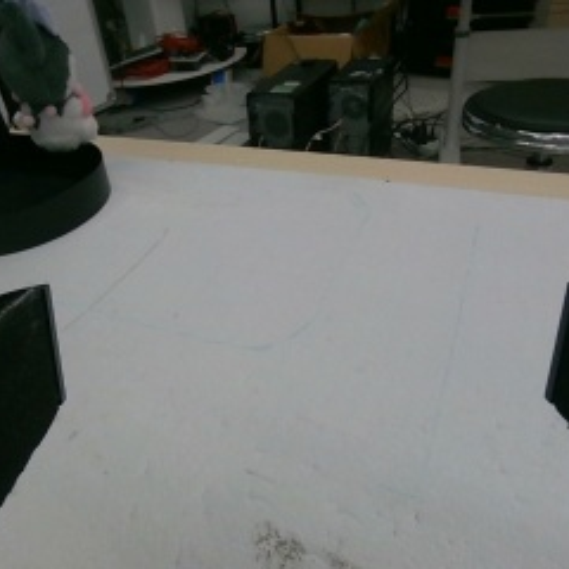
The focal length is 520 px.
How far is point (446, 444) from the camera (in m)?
0.21
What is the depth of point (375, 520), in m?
0.18
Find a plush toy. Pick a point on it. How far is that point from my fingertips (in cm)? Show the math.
Where the fingertips would meet: at (289, 314), depth ≈ 11.2 cm
Plush toy: at (34, 60), depth ≈ 40.1 cm
Ahead = object depth - fingertip depth = 40.1 - 11.2 = 28.9 cm
Right of the fingertips ≈ -17.6 cm
Down from the fingertips ≈ -18.1 cm
Total distance = √(ahead² + right² + down²) = √(28.9² + (-17.6)² + (-18.1)²) = 38.4 cm
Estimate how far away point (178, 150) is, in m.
0.55
